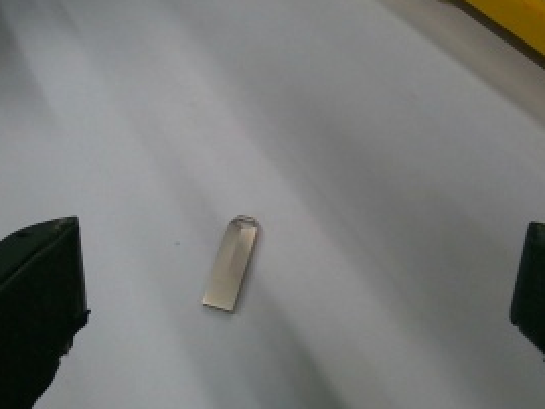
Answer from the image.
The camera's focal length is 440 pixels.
(1) How far off is the spot at <195, 385> from whoever took this picture in centimetres? Round it. Digits only.
Solution: 15
(2) How far from the spot at <205, 276> is the spot at <531, 138> in centimetres? Round it. Digits only.
Solution: 15
(3) Say whether the spot at <430, 318> is located less than 7 centimetres from the camera that shot this.
Solution: no
